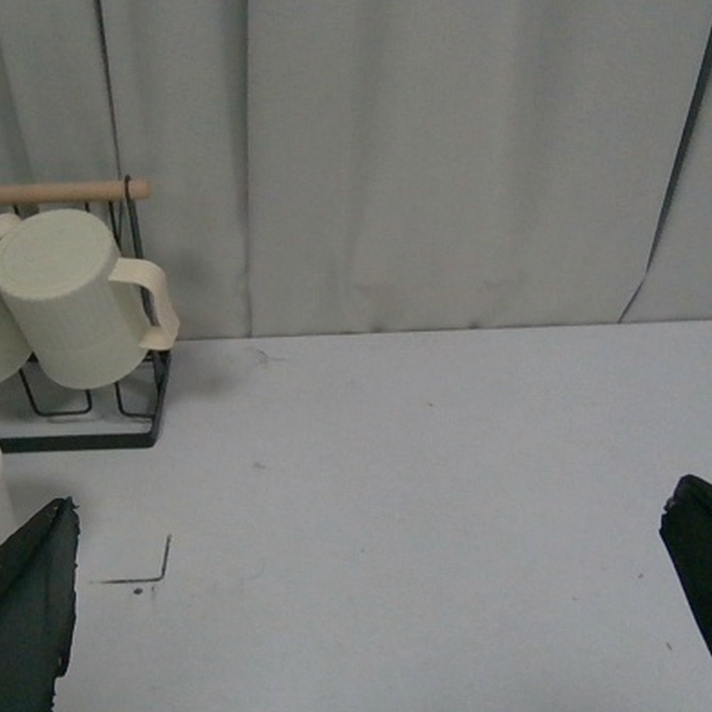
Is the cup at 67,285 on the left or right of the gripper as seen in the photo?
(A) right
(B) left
B
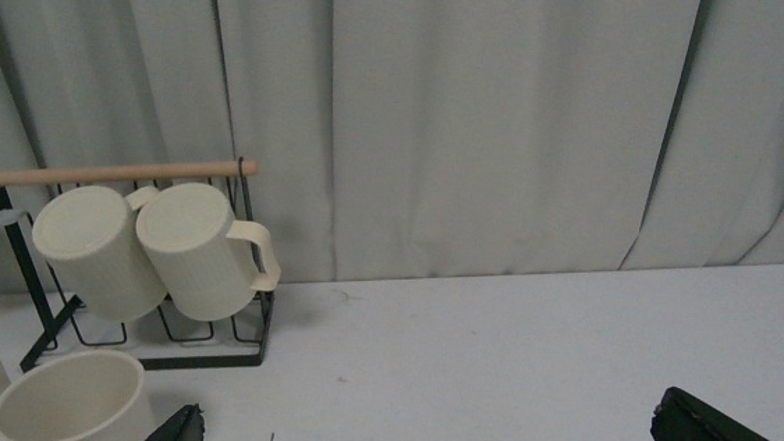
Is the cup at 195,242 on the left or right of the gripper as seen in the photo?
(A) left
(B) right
A
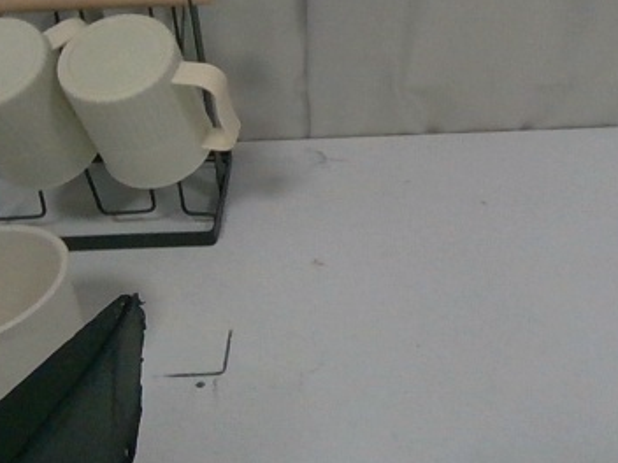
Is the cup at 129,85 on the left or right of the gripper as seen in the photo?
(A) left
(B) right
A
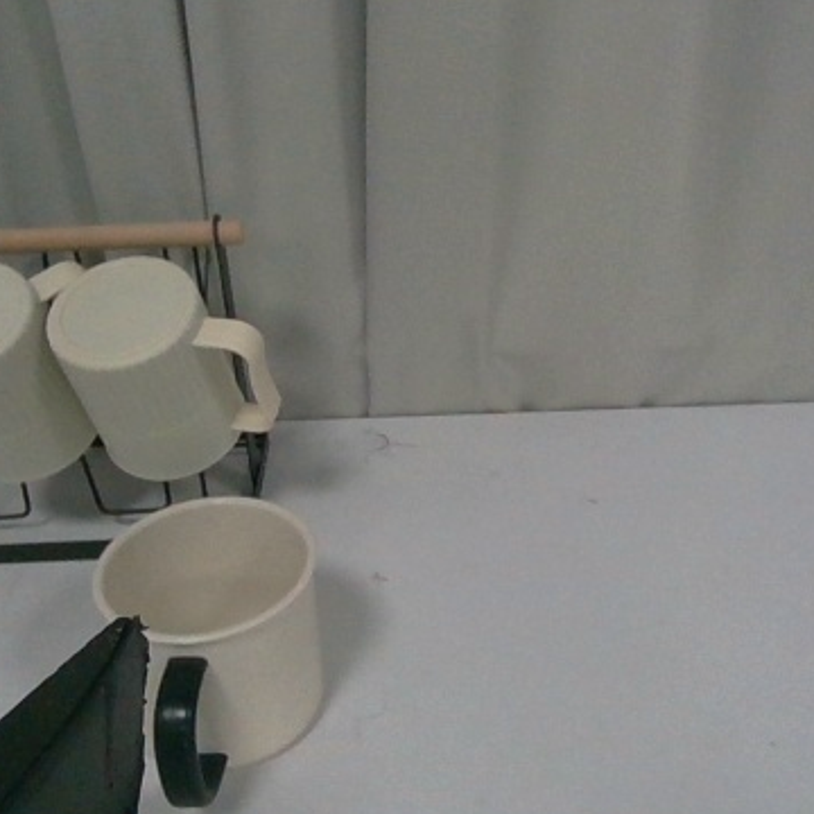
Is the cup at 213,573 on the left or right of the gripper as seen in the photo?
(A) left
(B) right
A
